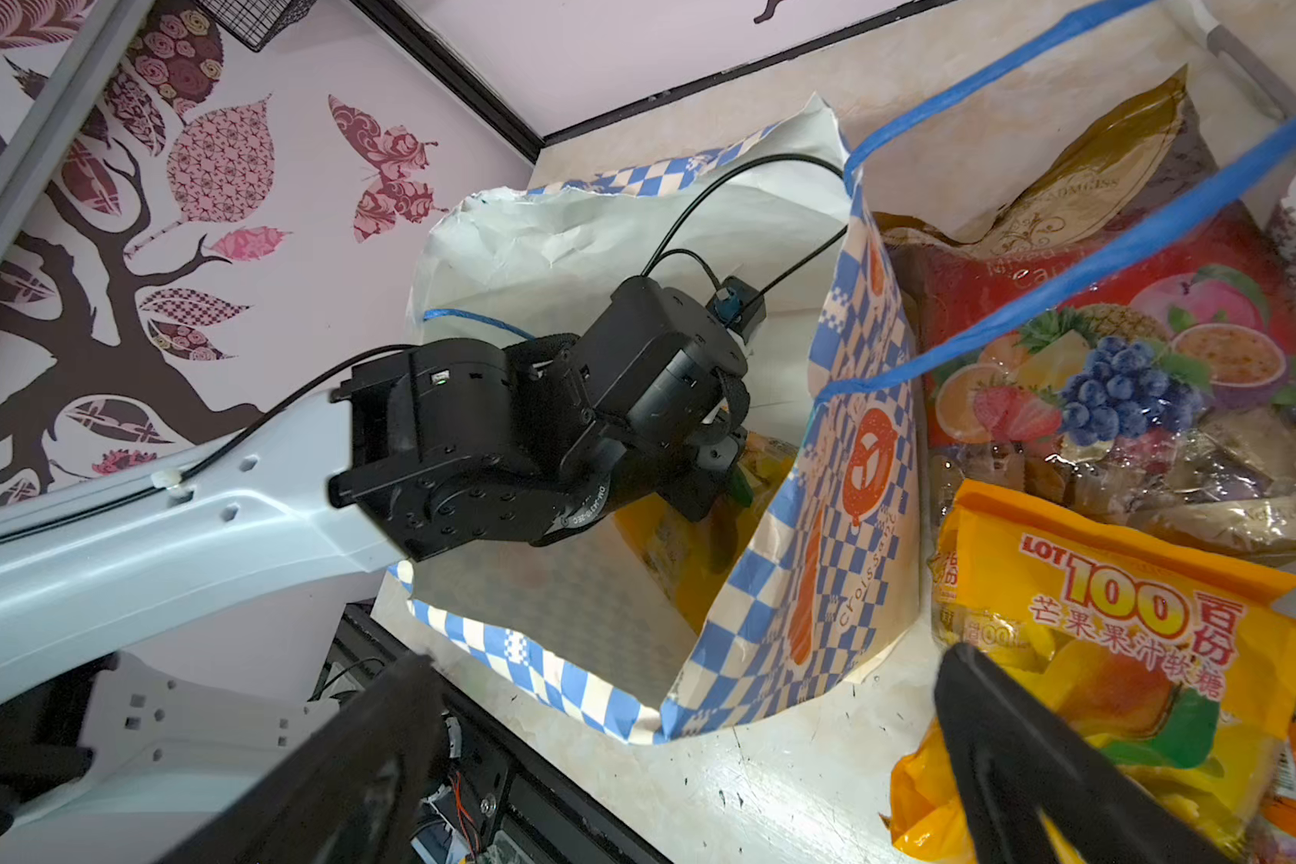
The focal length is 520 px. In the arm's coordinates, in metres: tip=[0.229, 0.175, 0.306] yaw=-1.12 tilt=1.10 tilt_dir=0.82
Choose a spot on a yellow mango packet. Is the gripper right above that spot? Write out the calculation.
Yellow mango packet: at (1134, 628)
Spot straight below the gripper: (963, 681)
Gap right in the image: about 0.081 m
Gap up in the image: about 0.016 m
Image right, in the arm's axes = (cos(yaw), sin(yaw)) = (cos(-1.12), sin(-1.12)) = (0.436, -0.900)
Image up, in the arm's axes = (-sin(yaw), cos(yaw)) = (0.900, 0.436)
Move = gap right * image right + gap up * image up = 0.081 * (0.436, -0.900) + 0.016 * (0.900, 0.436) = (0.050, -0.066) m
Goal = tip + move = (0.229, 0.175) + (0.050, -0.066) = (0.279, 0.109) m
Distance to move = sqrt(0.050^2 + (-0.066)^2) = 0.083 m
Lined up (within 0.02 m)? 0.083 >= 0.02, so no
